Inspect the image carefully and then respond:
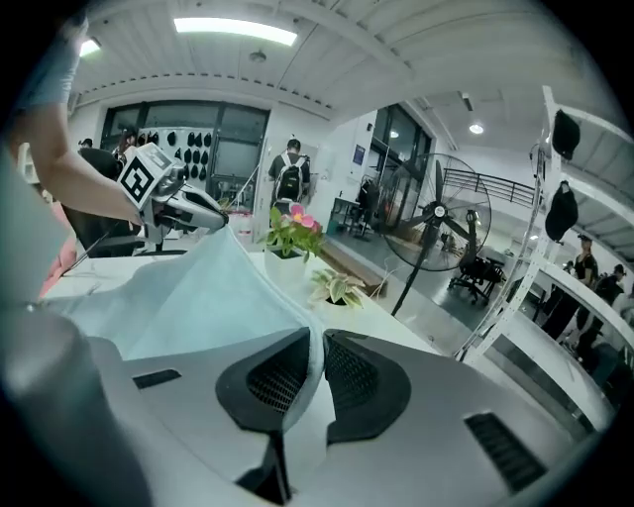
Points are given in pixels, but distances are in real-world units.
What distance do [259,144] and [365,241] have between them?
116.17 inches

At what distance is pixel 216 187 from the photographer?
2.34 meters

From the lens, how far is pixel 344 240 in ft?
9.34

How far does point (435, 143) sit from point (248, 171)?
6.57 metres

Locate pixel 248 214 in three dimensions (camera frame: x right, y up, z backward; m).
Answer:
(-1.231, 0.745, -2.438)

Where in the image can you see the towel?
(198, 298)

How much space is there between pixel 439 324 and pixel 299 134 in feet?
11.71

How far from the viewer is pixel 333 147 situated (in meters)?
2.72

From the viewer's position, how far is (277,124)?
7.070 ft

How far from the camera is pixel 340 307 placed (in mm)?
207

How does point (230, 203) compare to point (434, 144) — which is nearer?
point (230, 203)

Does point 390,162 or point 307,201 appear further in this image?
point 390,162

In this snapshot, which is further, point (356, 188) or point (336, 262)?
point (356, 188)

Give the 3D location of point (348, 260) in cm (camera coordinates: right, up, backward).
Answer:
(41.9, -5.9, -207.0)

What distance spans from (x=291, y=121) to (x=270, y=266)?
3232mm

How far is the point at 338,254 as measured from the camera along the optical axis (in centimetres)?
220.2

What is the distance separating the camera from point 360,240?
311.9 centimetres

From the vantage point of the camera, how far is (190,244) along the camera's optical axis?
6.085 ft
